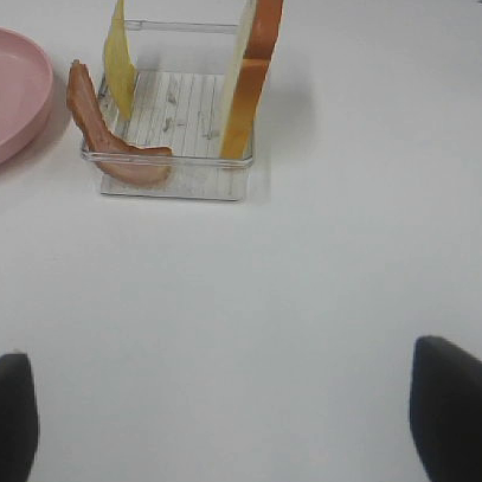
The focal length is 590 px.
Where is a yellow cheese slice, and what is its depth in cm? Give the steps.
Position in the image: (117, 66)
Endpoints: (111, 18), (127, 119)
Size in pixels = √((127 − 111)² + (119 − 18)²) = 102 px
Real size ≈ 8.6 cm
Distance from the camera = focal length × real size / size in pixels = 590 × 8.6 / 102 = 49.7 cm
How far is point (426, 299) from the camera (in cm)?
42.2
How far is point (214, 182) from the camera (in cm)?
47.0
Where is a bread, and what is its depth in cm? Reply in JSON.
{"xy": [263, 11], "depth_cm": 42.6}
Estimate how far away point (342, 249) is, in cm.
45.1
